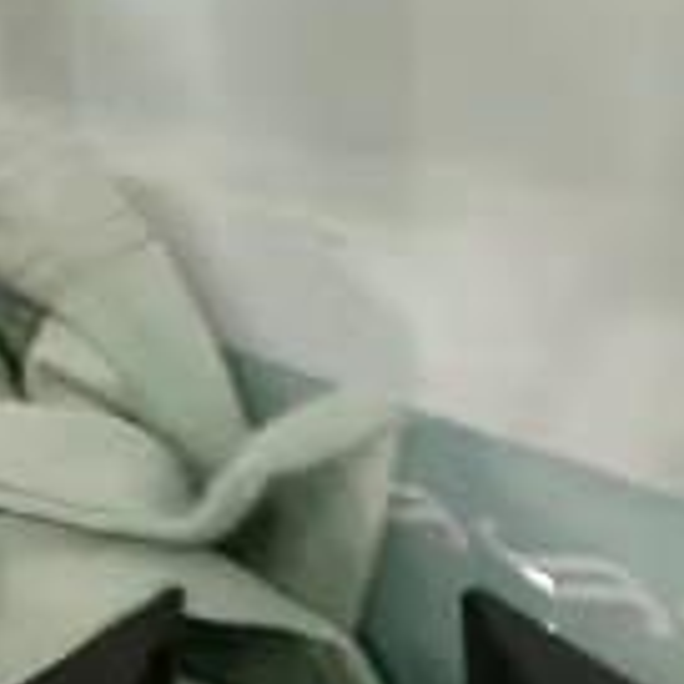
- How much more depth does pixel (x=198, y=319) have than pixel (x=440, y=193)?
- My estimate is 42 mm.
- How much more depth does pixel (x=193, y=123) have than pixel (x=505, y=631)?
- My estimate is 32 mm.
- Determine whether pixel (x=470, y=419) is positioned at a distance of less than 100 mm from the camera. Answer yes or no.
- No
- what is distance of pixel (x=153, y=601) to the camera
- Roughly 181 mm from the viewpoint.
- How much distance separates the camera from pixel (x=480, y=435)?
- Around 183 mm.
